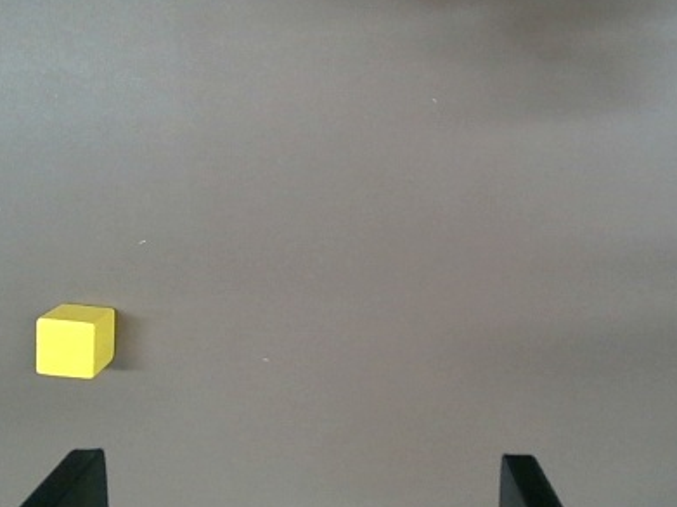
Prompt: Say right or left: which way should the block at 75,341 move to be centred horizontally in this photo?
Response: Right.

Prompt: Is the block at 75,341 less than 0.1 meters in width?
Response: Yes.

